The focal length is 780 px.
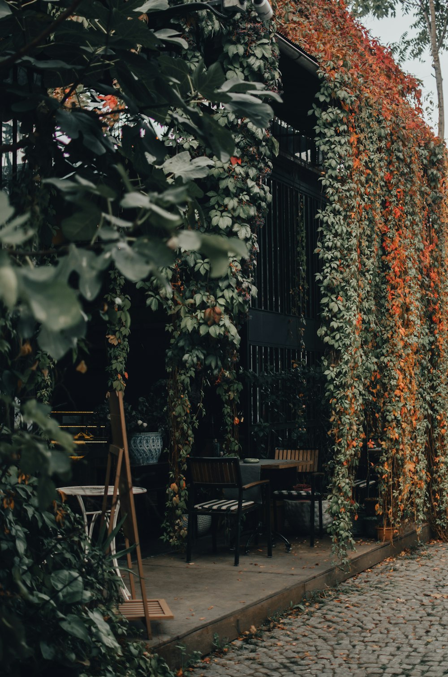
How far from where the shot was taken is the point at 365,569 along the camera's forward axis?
7.36 metres

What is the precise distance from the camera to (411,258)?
8477mm

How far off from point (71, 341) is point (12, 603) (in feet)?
5.97

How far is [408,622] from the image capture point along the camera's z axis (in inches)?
212

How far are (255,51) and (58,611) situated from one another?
5163 millimetres

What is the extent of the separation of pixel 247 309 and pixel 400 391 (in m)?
1.98

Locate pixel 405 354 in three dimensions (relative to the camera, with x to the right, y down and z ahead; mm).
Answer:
(1910, 168, 8234)

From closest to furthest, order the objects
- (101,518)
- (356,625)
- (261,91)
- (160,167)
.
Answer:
(261,91) < (160,167) < (101,518) < (356,625)

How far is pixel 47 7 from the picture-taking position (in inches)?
167

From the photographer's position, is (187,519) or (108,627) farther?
(187,519)

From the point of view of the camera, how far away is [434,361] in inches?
369

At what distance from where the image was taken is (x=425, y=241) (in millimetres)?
9156

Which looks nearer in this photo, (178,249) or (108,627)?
(108,627)

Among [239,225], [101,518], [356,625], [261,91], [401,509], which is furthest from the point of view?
[401,509]

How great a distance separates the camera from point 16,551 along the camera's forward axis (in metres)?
2.93

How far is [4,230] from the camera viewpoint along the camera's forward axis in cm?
135

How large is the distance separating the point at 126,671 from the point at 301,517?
192 inches

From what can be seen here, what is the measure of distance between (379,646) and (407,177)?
5.51 m

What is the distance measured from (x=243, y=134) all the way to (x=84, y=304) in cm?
302

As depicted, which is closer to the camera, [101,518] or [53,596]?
[53,596]

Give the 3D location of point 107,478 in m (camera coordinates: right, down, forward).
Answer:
(-0.67, 0.80, 4.49)

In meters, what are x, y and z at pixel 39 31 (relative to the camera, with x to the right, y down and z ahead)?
(-0.64, -1.06, 2.69)

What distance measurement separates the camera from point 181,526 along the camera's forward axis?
23.9 feet
